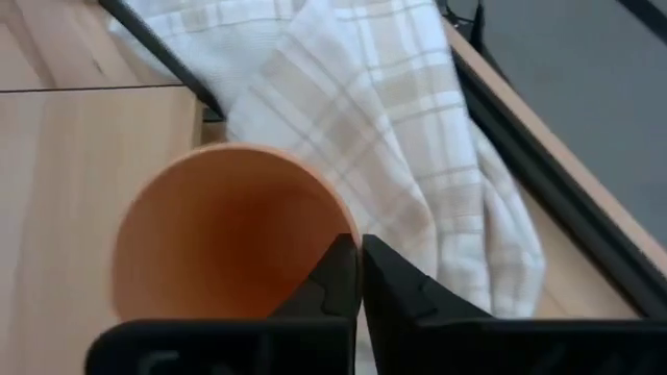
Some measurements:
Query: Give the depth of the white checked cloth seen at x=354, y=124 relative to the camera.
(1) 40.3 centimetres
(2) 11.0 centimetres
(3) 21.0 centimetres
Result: 3
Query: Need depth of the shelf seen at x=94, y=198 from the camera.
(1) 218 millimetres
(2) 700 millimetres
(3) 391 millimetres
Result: 1
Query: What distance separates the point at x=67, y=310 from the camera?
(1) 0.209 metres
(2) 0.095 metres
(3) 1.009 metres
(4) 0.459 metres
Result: 1
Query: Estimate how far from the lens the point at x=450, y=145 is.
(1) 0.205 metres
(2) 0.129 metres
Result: 1
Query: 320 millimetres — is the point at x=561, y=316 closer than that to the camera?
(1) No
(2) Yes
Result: 2
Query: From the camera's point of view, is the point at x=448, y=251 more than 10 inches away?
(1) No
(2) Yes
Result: 1
